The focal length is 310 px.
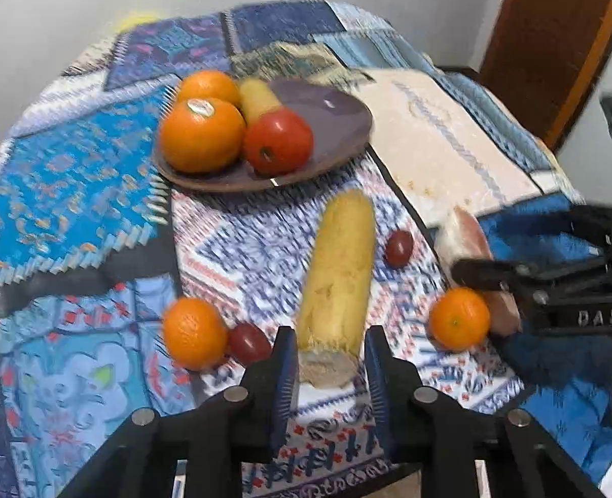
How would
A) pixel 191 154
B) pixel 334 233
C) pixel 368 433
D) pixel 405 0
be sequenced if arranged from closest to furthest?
pixel 368 433 → pixel 334 233 → pixel 191 154 → pixel 405 0

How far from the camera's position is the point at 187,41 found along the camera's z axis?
0.424 meters

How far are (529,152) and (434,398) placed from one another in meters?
0.358

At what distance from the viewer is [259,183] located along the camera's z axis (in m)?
0.197

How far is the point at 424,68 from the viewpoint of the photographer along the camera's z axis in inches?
17.28

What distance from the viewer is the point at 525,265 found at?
12.6 centimetres

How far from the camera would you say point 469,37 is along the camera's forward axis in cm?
156.2

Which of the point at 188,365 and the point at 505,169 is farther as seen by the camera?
the point at 505,169

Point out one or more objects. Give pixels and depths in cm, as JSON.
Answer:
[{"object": "whole patterned cloth", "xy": [77, 212], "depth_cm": 20.8}, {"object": "pomelo segment", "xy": [463, 238], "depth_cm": 18.3}, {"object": "plate", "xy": [331, 116], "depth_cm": 27.2}]

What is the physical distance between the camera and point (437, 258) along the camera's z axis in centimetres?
19.5

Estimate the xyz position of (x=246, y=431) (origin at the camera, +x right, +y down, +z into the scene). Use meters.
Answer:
(-0.016, 0.045, 0.067)

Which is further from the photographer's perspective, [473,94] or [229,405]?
[473,94]

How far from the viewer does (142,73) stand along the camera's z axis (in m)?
0.351

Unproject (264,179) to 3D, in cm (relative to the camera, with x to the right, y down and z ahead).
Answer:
(-2.9, -4.9, 21.6)

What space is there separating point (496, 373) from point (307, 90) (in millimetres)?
308

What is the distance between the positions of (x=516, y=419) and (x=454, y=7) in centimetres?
215.0

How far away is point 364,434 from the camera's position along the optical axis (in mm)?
128

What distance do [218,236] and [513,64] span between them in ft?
7.109
